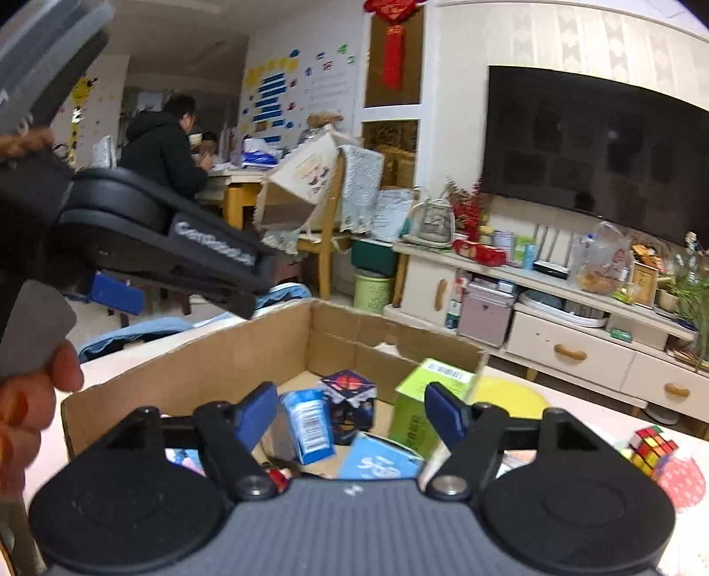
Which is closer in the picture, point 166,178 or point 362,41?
point 166,178

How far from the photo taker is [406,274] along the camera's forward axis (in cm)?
145.5

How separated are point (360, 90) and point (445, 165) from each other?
2.424 feet

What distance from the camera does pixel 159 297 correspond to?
5.290 feet

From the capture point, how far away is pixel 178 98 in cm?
117.7

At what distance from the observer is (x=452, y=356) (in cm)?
29.4

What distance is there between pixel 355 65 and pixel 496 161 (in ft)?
3.625

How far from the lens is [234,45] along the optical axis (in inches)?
84.21

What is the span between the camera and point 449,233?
1381 mm

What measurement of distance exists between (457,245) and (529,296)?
1.213 feet

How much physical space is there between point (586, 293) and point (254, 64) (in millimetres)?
2900

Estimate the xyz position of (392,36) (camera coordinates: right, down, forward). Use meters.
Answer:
(0.217, -1.567, 1.381)

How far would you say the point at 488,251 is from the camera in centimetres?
118.9

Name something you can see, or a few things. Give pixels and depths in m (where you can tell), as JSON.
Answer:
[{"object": "light blue carton", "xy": [380, 461]}, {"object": "blue-and-white carton", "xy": [308, 426]}, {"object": "dark cube", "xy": [350, 397], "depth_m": 0.266}, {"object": "green carton", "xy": [420, 408]}]

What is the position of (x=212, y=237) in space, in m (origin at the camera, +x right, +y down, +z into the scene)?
(-0.043, -0.023, 0.093)

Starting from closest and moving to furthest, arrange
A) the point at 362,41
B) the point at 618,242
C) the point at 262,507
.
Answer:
the point at 262,507, the point at 618,242, the point at 362,41

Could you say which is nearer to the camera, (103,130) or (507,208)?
(507,208)

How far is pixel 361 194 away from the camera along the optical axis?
1.503m
